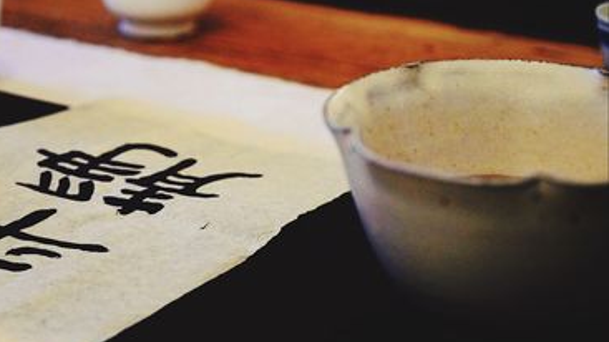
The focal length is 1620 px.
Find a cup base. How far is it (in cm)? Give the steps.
Pixel: (156, 29)
Edges: (120, 29), (194, 29)
Apparent size = 194 − 120 = 74 px
Actual size ≈ 3.1 cm
Distance = focal length × actual size / apparent size = 1620 × 3.1 / 74 = 67.9 cm
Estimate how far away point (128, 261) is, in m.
0.454
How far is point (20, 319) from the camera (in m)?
0.428
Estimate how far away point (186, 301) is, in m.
0.434
